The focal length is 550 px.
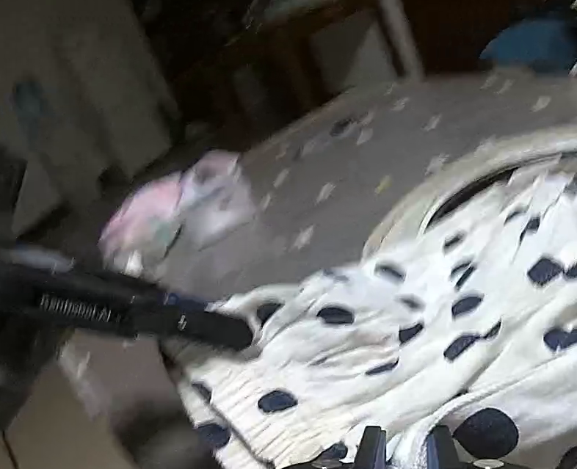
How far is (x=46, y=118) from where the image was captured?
4.497 meters

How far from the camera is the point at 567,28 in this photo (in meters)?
1.459

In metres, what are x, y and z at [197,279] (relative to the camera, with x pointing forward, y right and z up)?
(0.553, -0.094, -0.044)

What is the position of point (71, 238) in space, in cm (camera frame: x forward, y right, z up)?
(393.8, -165.6, 1.4)

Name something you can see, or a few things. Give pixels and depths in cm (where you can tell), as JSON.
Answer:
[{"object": "pinkish cloth", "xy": [169, 210], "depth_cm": 67.7}, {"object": "garment", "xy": [514, 277]}]

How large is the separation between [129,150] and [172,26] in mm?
1136

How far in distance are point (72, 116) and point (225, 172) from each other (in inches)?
178.37

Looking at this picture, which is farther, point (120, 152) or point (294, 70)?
point (120, 152)

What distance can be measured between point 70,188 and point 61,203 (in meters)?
0.170

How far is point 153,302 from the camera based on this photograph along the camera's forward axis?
9.85 inches

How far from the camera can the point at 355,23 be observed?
294.1cm

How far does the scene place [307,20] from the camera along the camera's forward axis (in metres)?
2.482

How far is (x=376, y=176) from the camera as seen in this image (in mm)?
583

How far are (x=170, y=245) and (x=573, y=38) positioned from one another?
4.734 feet

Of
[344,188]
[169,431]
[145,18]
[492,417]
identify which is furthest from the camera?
[145,18]

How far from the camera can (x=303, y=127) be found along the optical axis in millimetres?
880

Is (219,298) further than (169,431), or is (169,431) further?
(219,298)

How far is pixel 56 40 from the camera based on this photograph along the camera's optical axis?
4.248 meters
